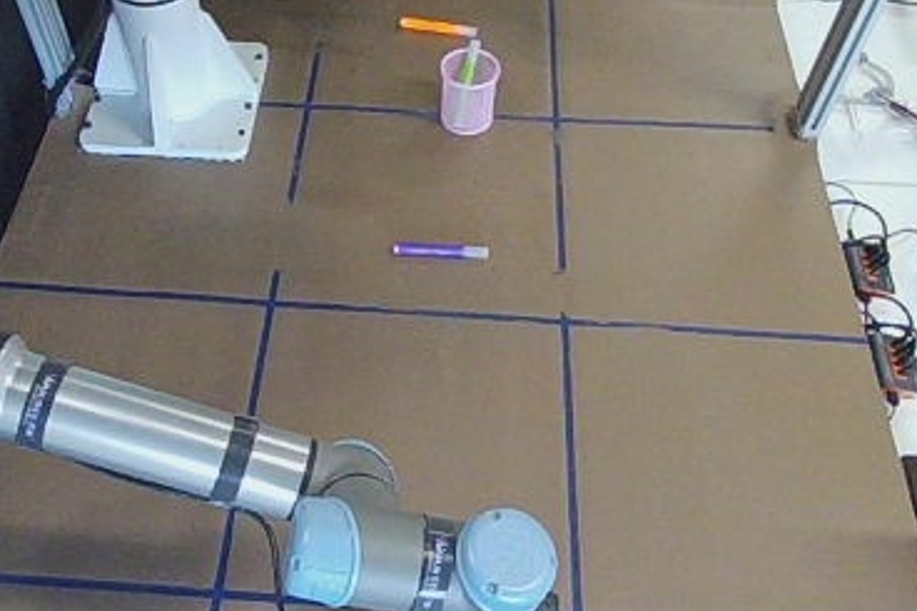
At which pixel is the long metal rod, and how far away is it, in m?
(915, 118), 1.591 m
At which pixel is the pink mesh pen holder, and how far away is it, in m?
(467, 93), 1.408 m
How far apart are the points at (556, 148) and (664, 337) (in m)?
0.376
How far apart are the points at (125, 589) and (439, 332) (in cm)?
50.2
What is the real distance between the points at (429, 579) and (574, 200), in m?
0.831
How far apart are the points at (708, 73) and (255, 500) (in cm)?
114.2
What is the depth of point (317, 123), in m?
1.453
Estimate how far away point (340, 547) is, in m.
0.656
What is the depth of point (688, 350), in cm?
121.3
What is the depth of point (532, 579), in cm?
65.4
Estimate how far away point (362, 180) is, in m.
1.391
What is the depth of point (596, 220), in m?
1.344
